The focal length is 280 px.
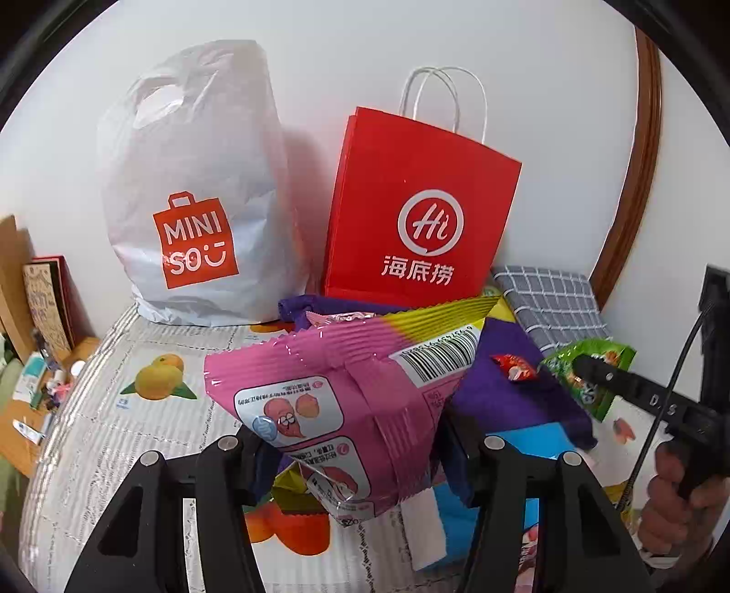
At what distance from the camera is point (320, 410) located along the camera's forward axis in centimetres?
7.5

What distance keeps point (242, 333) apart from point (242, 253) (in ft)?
0.330

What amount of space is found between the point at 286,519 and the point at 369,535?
60 millimetres

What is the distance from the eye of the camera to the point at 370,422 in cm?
7.6

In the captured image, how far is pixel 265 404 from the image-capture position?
74 mm

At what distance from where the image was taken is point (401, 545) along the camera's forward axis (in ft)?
0.496

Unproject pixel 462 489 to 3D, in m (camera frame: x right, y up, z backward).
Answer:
(0.031, -0.052, -0.069)

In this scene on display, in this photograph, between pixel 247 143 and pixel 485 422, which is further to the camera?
pixel 485 422

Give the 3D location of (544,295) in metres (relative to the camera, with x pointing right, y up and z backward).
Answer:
(0.357, 0.042, -0.458)

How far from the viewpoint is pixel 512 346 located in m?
0.373

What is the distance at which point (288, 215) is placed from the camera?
28.7cm

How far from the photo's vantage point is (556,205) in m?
0.432

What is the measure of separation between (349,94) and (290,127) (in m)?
0.094

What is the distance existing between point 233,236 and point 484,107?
41.5 centimetres

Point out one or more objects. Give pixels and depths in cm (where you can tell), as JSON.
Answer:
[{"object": "green packet", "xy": [610, 353]}, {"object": "red paper bag", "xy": [419, 210], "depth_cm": 30.5}, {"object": "white MINISO plastic bag", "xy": [196, 205], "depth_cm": 22.5}, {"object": "red packet", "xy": [515, 367], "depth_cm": 32.0}]

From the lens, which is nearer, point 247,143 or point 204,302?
point 247,143

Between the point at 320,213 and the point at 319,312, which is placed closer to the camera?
the point at 319,312

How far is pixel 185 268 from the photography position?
25.7 centimetres
